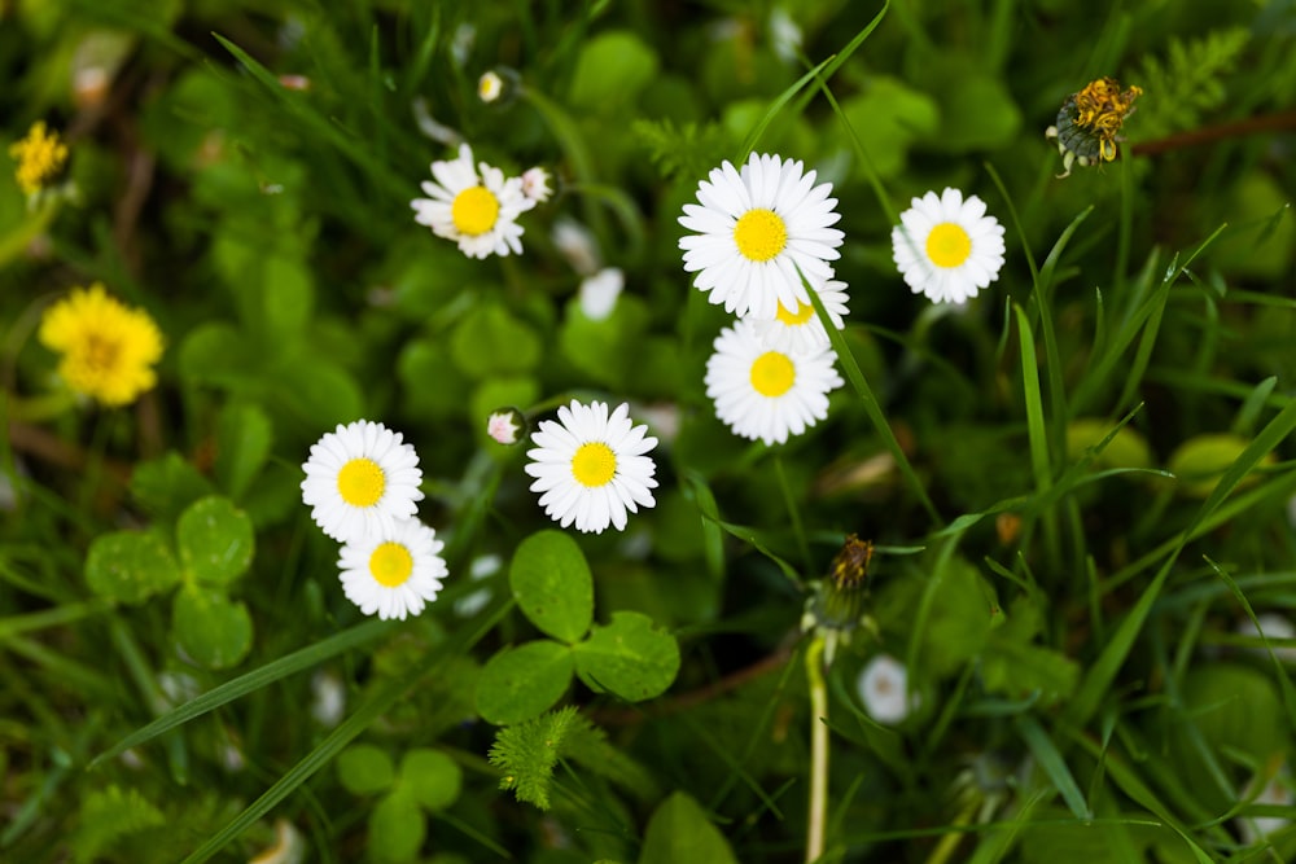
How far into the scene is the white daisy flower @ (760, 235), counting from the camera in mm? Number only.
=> 235
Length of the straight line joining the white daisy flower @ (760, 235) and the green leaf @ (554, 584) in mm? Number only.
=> 64
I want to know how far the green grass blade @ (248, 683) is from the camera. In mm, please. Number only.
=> 251
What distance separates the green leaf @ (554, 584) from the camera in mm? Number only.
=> 254
